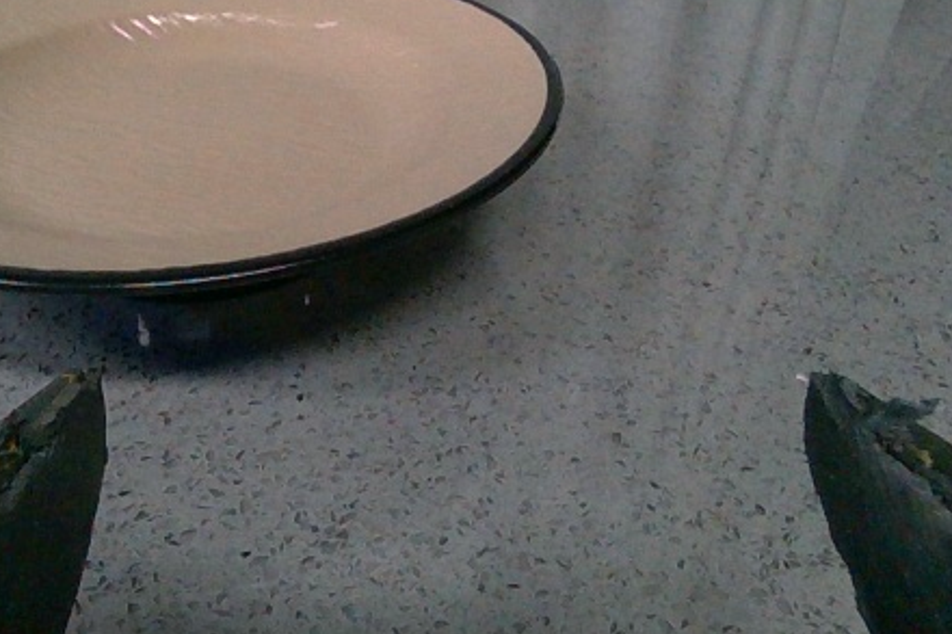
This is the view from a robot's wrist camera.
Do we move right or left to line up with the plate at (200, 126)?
left
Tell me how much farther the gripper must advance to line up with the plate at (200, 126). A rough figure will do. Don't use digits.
eighteen centimetres
